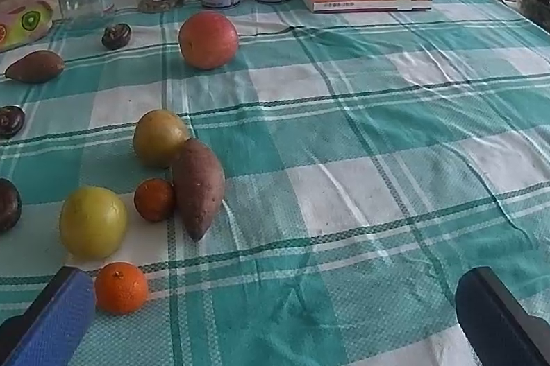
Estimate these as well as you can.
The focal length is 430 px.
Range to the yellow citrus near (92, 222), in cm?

26.2cm from the camera.

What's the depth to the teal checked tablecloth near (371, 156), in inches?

Maybe 14.5in.

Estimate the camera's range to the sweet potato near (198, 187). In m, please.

It's roughly 0.299m from the lens.

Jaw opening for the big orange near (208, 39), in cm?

About 6.9cm, judging by the image.

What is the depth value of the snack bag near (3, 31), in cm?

Roughly 55.9cm.

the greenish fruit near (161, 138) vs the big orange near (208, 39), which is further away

It's the big orange.

